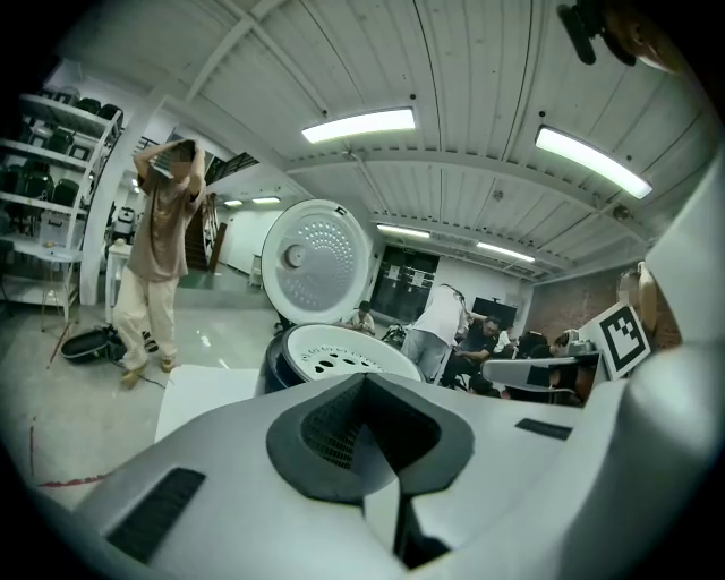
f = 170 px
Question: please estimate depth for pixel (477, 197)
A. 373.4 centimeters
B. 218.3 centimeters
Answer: B

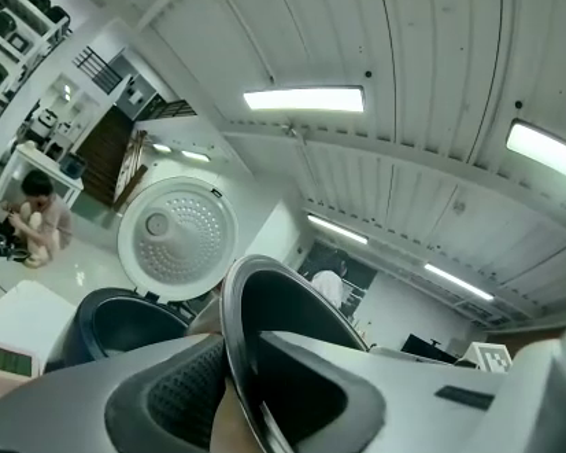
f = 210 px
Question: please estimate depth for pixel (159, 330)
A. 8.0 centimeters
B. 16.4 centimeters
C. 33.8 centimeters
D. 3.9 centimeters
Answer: C

